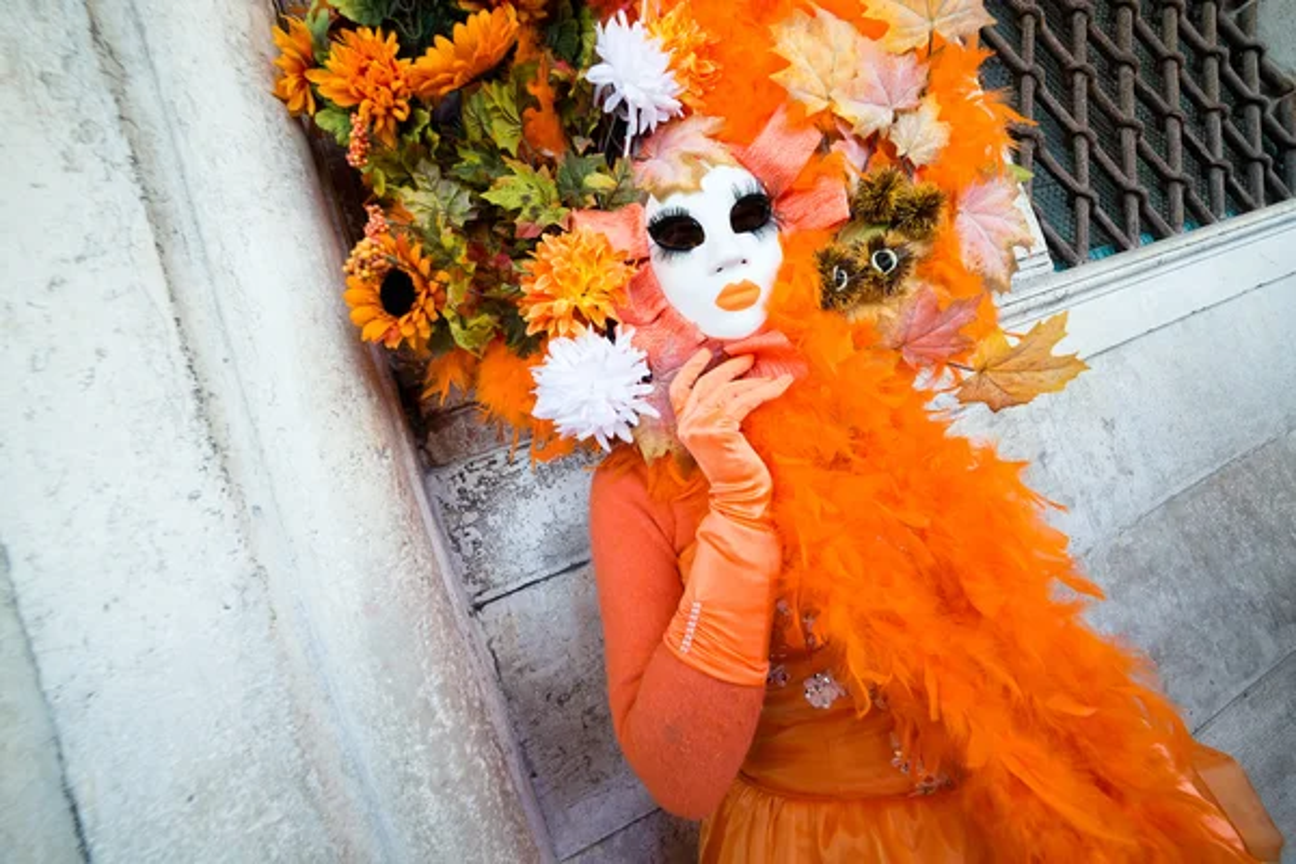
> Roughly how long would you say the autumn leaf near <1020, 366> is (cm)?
15.6
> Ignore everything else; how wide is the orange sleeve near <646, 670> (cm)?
17.0
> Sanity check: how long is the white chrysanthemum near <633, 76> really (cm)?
13.3
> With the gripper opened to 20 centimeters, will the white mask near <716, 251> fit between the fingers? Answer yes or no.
Yes
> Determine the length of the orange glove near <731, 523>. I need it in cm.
35.0
